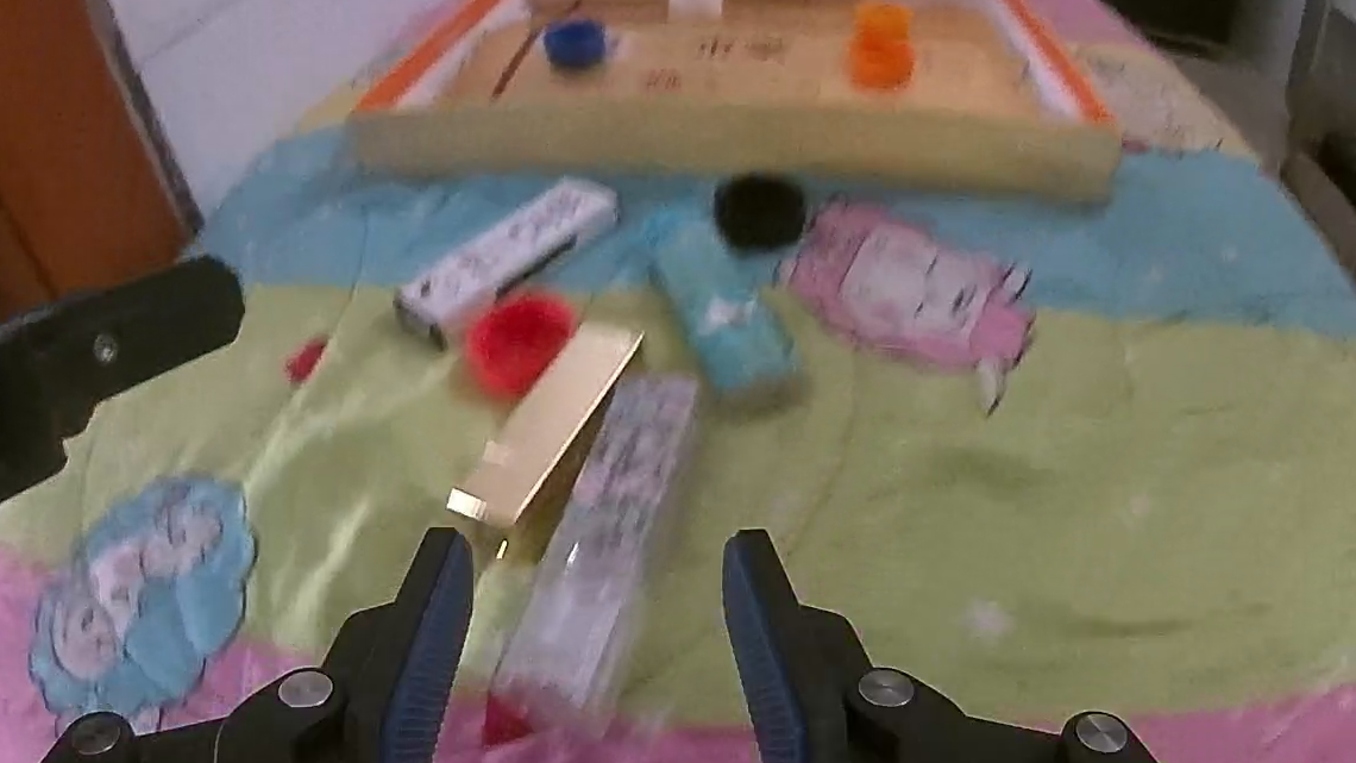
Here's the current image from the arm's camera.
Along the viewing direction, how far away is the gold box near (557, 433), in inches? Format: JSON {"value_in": 6.5}
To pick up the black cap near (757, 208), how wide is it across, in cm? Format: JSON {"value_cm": 3.0}
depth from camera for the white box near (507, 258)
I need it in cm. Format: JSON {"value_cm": 22.5}
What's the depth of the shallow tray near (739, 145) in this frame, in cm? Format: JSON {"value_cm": 24.6}
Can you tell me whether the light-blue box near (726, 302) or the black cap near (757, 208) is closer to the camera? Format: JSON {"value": "light-blue box"}
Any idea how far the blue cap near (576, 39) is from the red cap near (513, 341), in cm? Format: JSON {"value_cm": 20.4}
